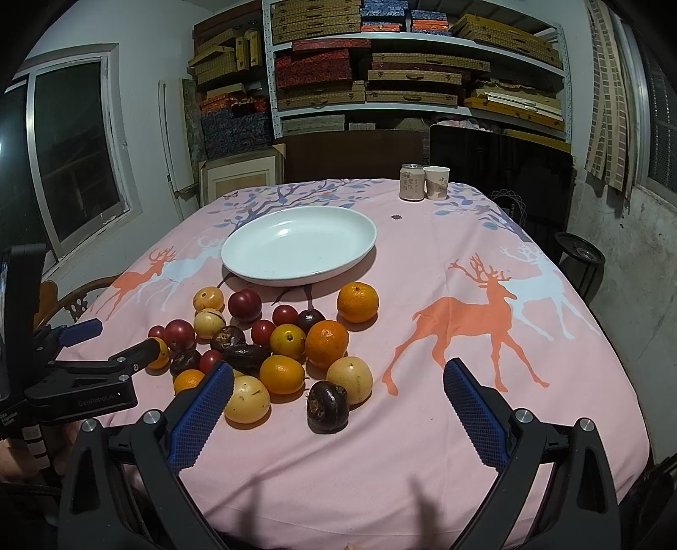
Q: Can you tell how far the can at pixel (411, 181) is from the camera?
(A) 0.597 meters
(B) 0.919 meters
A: (A) 0.597 meters
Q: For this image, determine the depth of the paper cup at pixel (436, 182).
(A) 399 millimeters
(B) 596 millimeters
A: (B) 596 millimeters
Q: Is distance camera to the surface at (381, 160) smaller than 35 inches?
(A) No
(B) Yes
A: (A) No
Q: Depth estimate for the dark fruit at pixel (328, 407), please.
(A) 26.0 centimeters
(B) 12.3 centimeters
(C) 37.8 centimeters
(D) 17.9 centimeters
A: (D) 17.9 centimeters
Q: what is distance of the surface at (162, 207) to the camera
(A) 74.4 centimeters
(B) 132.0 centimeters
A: (B) 132.0 centimeters
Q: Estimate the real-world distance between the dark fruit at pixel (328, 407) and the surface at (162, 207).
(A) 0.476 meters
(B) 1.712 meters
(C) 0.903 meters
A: (B) 1.712 meters
